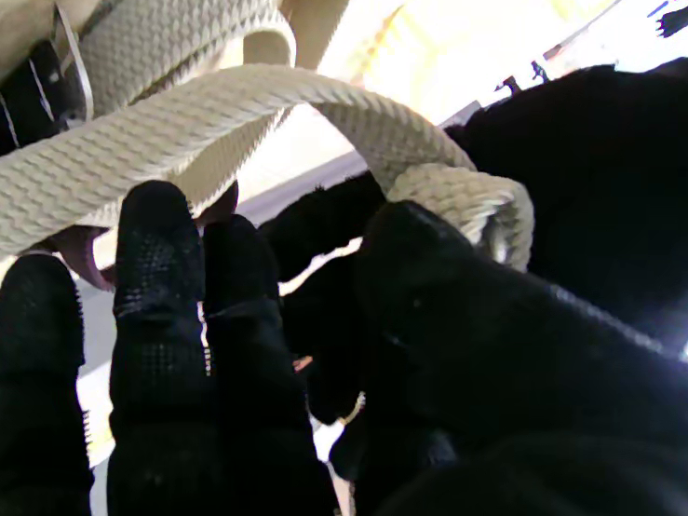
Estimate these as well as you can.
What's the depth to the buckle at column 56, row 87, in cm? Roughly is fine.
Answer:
Close to 17 cm.
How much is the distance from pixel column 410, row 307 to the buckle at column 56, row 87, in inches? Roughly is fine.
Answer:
Roughly 6 in.
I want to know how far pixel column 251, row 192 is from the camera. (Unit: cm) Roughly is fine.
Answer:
Depth: 63 cm.
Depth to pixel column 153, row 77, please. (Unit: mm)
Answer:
That's 188 mm.
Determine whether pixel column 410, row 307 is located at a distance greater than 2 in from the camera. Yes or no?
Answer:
yes
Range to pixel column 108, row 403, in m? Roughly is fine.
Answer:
Somewhere near 0.42 m.
